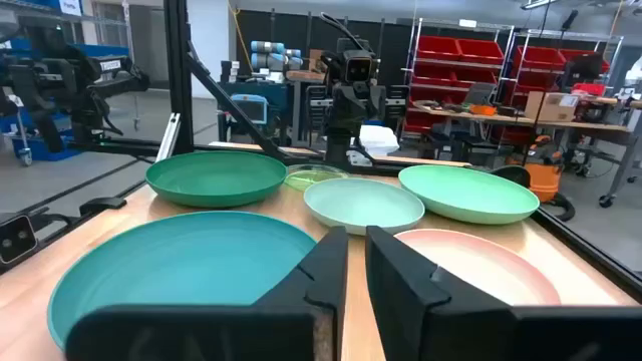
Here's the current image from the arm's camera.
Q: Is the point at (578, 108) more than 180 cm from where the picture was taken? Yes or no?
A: Yes
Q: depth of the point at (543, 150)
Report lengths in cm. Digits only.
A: 286.7
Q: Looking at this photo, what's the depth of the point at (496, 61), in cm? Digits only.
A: 381.4
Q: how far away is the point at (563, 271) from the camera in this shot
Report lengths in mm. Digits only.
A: 424
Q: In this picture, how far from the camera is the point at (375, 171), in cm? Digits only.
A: 73.4
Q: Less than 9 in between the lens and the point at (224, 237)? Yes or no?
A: No
